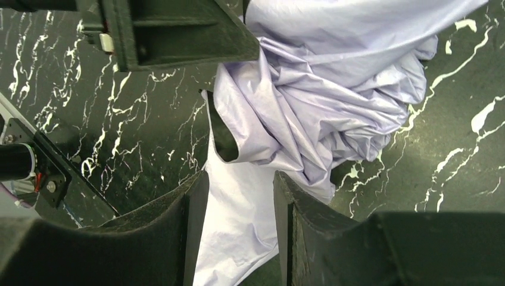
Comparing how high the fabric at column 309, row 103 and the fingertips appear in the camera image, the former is higher.
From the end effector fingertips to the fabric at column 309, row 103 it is 3.1 in.
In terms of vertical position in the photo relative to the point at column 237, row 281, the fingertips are further up.
